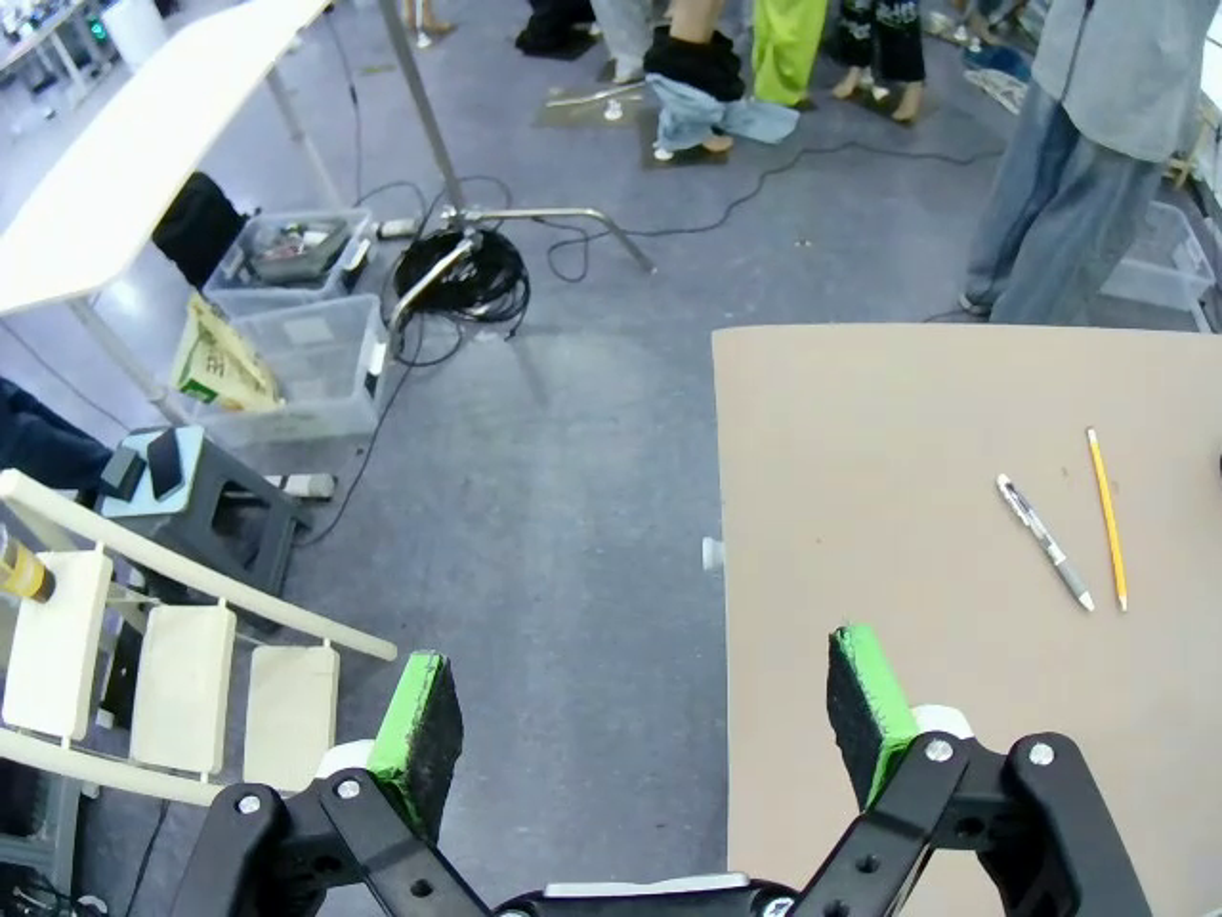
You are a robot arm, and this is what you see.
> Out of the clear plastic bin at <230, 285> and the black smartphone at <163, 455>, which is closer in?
The black smartphone
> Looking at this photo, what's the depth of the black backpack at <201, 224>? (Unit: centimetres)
Around 190.3 cm
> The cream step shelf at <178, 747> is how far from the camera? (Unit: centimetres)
Around 94.6 cm
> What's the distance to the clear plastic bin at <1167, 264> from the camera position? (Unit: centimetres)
Around 168.0 cm
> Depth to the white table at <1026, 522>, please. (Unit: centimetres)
Around 51.0 cm
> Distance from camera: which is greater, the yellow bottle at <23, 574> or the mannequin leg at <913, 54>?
The mannequin leg
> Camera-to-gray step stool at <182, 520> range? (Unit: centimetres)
Around 117.6 cm
